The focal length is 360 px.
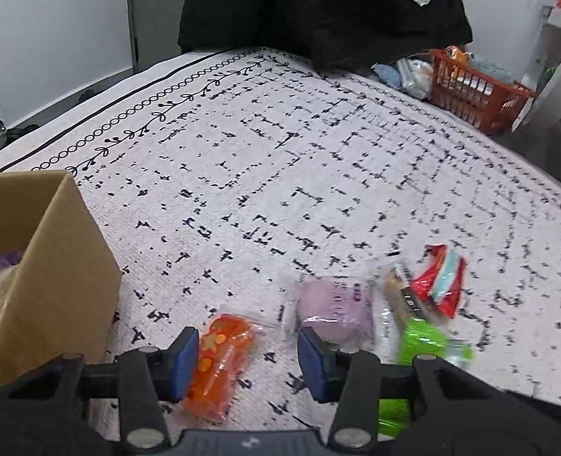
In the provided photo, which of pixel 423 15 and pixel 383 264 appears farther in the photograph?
pixel 423 15

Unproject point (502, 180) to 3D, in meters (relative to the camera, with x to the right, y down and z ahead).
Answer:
(0.233, -0.053, 0.314)

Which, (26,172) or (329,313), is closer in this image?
(26,172)

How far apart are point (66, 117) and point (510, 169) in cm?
48.8

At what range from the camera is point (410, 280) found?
0.648 ft

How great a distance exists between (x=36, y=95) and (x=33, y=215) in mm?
1246

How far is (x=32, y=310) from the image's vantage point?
97 millimetres

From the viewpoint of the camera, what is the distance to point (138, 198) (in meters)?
0.247

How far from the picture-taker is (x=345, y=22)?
1.298 ft

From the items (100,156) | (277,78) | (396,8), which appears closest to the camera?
(100,156)

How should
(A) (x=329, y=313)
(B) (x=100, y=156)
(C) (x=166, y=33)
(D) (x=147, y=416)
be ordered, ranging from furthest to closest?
(C) (x=166, y=33) → (B) (x=100, y=156) → (A) (x=329, y=313) → (D) (x=147, y=416)

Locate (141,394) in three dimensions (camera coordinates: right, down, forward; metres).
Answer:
(-0.032, 0.038, 0.071)

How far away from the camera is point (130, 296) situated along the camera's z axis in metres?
0.195

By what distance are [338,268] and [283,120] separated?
167 mm

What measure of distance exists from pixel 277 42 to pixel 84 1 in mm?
1054

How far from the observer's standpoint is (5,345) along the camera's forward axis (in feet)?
0.262

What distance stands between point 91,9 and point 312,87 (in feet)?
3.837

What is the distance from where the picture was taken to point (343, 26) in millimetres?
396

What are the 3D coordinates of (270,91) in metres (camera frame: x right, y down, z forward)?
(-0.009, -0.148, 0.363)

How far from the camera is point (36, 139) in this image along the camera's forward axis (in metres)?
0.289

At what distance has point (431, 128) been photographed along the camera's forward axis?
0.356 m

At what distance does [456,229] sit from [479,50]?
647 millimetres

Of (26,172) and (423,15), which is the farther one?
(423,15)
